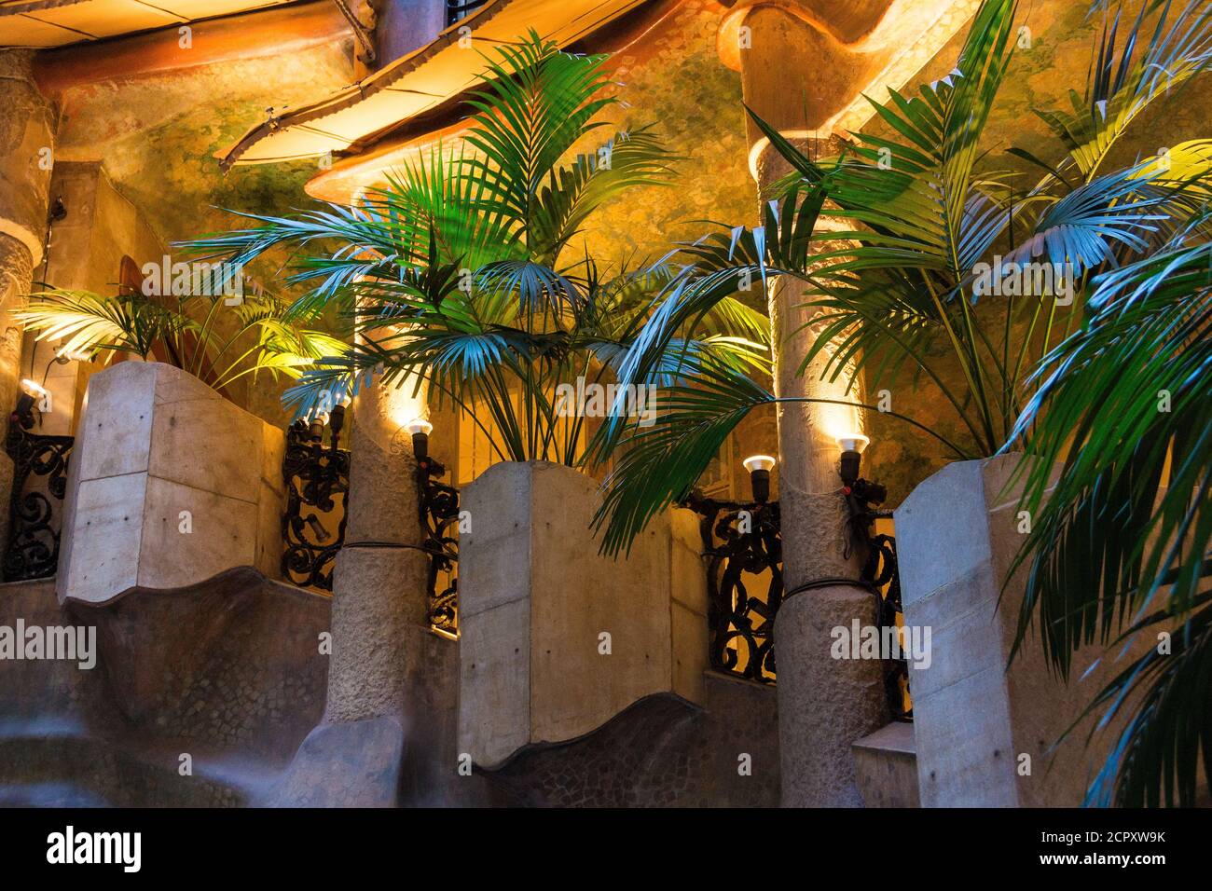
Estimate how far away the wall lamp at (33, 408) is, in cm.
784.8
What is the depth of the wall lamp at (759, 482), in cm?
614.8
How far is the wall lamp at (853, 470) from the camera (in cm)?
552.7
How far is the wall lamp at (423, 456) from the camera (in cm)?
696.1
